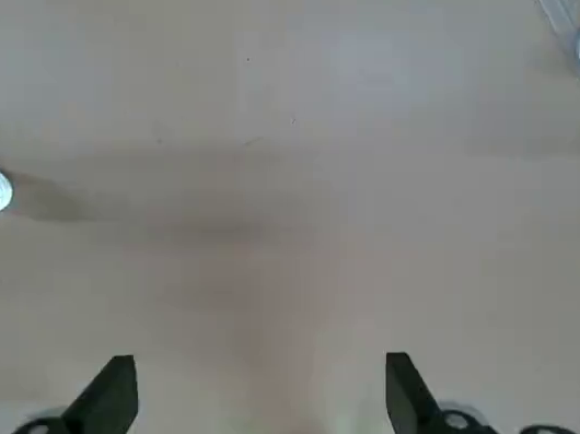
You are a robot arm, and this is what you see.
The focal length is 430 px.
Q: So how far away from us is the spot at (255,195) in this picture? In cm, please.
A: Roughly 60.9 cm from the viewpoint.
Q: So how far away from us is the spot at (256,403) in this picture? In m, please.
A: Maybe 0.700 m.
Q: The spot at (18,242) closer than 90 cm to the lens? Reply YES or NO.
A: YES
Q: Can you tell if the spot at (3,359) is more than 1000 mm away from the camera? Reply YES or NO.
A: NO
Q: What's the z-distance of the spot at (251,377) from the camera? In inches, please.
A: Maybe 27.1 in.
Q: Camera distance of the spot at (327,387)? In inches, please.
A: About 27.0 in from the camera.
